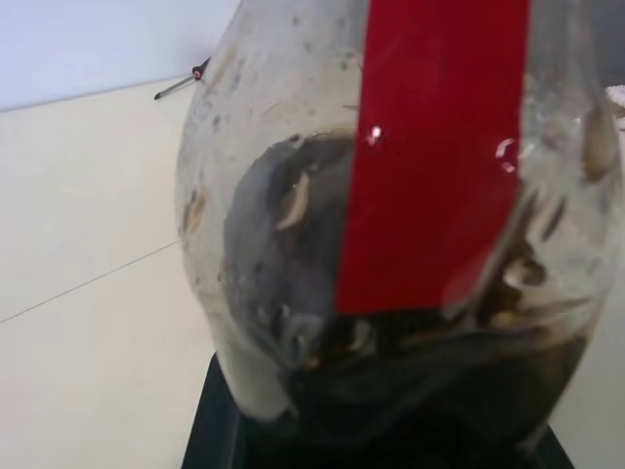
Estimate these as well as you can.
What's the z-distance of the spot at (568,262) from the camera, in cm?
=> 12 centimetres.
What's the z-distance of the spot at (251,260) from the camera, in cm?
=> 12 centimetres.
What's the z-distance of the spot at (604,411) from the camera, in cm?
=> 14 centimetres.
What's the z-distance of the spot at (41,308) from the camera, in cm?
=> 19 centimetres.
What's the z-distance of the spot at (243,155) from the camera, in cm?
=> 12 centimetres.
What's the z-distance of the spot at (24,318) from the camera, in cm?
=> 19 centimetres.
